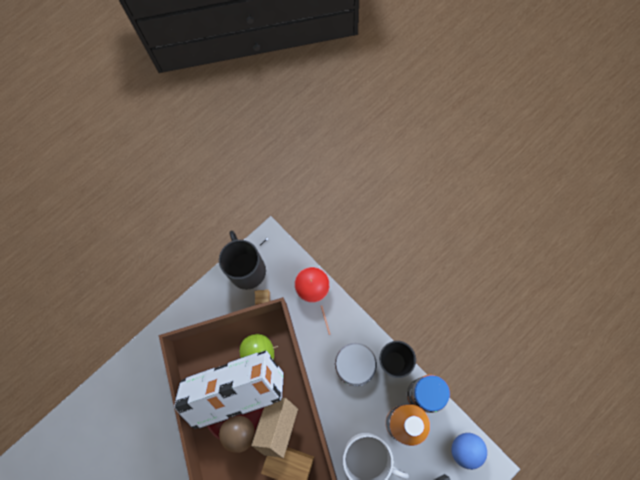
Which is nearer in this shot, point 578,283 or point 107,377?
point 107,377

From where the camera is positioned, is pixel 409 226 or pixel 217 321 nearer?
pixel 217 321

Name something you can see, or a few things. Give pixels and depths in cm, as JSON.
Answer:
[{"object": "mug", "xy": [242, 263], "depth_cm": 123.4}, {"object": "box", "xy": [275, 428], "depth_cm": 102.2}]

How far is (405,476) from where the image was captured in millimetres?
1022

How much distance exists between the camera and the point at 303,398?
3.763ft

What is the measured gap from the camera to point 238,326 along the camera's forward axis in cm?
119.6

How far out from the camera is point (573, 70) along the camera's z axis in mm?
2221

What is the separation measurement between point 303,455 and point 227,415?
0.163 meters

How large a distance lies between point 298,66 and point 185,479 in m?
1.663

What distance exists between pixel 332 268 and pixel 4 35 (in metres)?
1.719

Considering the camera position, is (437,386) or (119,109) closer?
(437,386)

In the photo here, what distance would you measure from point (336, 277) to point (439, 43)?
105.5 cm

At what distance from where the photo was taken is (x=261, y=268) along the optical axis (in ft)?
3.834

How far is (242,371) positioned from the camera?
103.1cm

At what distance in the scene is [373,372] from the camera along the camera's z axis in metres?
1.125

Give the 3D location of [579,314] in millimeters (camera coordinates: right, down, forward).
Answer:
(894, 257, 1944)

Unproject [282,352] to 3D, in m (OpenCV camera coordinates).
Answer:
(-0.078, 0.234, 1.176)

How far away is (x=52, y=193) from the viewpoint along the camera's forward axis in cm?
216.1
